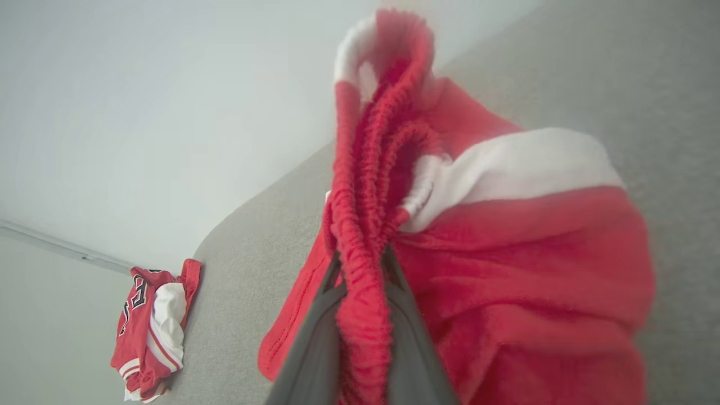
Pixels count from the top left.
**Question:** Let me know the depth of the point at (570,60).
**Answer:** 163 mm.

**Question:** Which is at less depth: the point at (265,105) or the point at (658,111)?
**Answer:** The point at (658,111).

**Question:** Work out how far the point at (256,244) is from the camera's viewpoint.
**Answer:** 343 mm.

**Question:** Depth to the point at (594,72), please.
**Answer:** 148 mm.

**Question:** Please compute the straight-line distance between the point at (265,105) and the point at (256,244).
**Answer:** 306 mm.

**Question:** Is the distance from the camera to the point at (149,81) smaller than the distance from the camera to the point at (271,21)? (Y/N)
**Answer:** N.

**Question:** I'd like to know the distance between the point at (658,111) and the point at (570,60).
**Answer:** 68 mm.

